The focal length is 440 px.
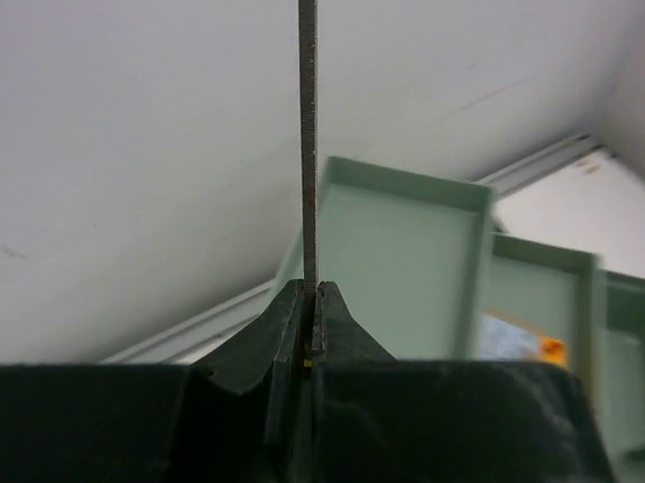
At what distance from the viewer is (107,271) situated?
48.9 centimetres

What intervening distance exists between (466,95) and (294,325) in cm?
54.5

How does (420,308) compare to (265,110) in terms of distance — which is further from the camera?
(265,110)

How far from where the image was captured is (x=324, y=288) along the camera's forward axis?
5.26 inches

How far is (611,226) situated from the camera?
654 millimetres

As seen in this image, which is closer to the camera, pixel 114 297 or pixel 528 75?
pixel 114 297

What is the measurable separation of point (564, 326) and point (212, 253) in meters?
0.40

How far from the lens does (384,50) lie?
448 millimetres

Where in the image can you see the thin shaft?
(307, 135)

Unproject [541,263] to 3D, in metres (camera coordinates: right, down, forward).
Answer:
(0.229, 0.024, 0.453)

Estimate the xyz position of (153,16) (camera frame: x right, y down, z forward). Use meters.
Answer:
(-0.124, -0.165, 0.320)

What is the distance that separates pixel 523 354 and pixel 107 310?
469 millimetres

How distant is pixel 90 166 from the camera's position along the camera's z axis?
0.39 metres

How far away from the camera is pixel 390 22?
427mm

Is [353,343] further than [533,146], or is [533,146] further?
[533,146]

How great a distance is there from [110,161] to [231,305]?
0.872ft

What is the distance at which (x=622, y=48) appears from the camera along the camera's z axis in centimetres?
66.4

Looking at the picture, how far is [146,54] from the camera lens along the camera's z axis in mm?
338
